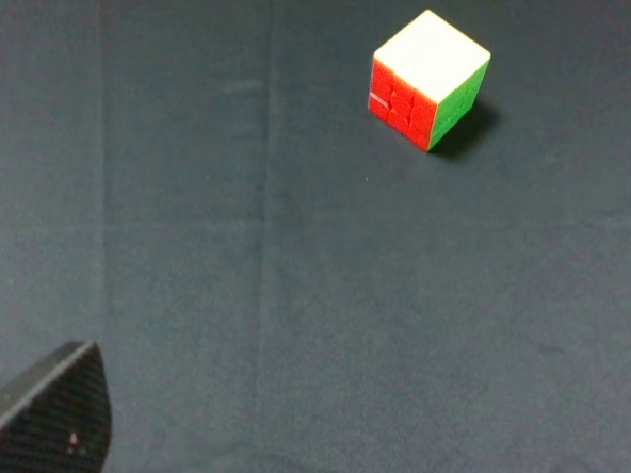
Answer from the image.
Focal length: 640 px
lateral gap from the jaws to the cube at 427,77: Right by 4.0 cm.
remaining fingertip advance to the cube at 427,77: 23.8 cm.
